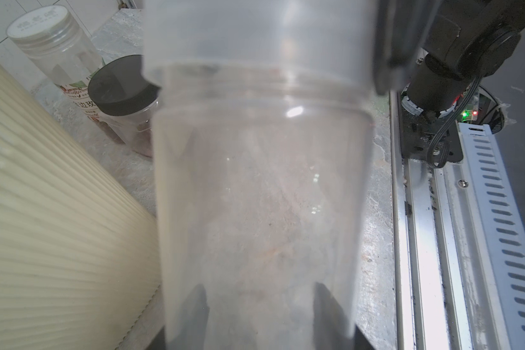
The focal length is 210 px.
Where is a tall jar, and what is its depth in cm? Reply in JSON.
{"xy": [46, 33], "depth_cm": 22.8}
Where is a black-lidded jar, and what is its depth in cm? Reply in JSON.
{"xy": [125, 98], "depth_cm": 24.1}
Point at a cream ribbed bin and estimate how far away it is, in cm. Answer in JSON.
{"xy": [61, 271], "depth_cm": 14.9}
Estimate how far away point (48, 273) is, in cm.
14.1
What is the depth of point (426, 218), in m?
0.256
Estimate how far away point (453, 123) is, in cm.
31.0
